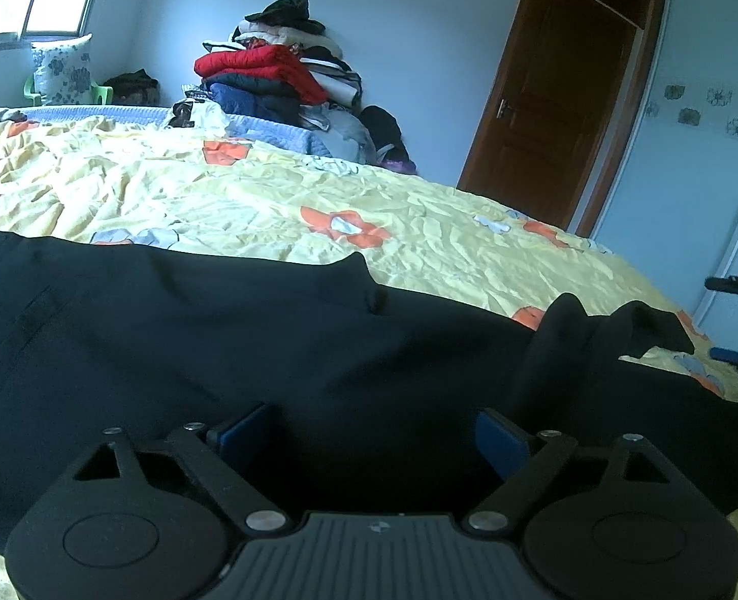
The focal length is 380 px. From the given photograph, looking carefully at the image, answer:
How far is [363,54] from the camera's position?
2016 millimetres

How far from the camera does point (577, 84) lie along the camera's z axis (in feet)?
6.293

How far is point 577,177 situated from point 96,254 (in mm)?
2729

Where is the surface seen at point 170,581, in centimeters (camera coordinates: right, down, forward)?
(-3.0, 4.1, 3.8)

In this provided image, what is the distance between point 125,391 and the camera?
12.4 centimetres

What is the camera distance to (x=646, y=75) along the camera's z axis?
1.022m

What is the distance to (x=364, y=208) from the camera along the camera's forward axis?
0.450m

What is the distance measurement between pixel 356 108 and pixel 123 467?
233.4 cm

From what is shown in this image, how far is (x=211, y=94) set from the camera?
59.19 inches

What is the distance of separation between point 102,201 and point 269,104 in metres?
1.529

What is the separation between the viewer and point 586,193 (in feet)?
7.104

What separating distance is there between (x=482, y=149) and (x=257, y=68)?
146.8 centimetres

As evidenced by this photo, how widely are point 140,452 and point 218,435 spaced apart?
0.086 feet

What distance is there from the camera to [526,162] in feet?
7.354

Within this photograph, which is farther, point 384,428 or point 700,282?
point 700,282

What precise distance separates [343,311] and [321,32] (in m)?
2.363

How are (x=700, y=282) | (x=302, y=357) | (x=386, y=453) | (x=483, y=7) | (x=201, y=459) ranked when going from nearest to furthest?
(x=201, y=459) < (x=386, y=453) < (x=302, y=357) < (x=700, y=282) < (x=483, y=7)

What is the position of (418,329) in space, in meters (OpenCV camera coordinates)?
(0.025, 0.015, 0.189)

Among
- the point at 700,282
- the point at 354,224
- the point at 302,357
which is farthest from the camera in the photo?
the point at 700,282

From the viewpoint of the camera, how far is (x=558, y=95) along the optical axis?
198.9cm

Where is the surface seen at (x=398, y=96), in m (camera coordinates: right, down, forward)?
(0.182, -1.299, 2.147)

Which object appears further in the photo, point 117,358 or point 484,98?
point 484,98

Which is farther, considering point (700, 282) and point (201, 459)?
point (700, 282)
